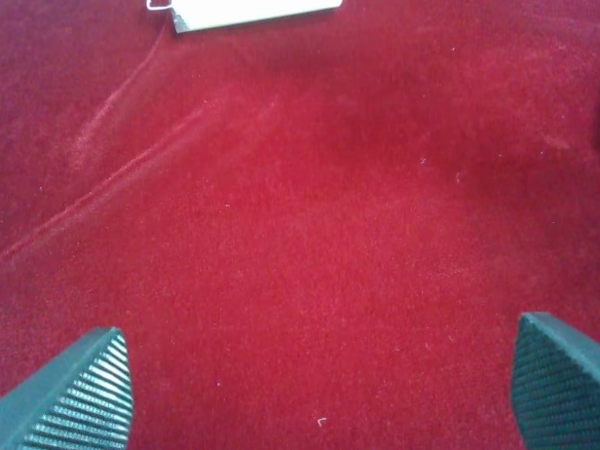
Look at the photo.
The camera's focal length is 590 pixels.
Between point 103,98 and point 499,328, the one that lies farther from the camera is point 103,98.
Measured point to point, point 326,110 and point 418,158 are 89 mm apart.
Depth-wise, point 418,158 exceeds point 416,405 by 111 mm.
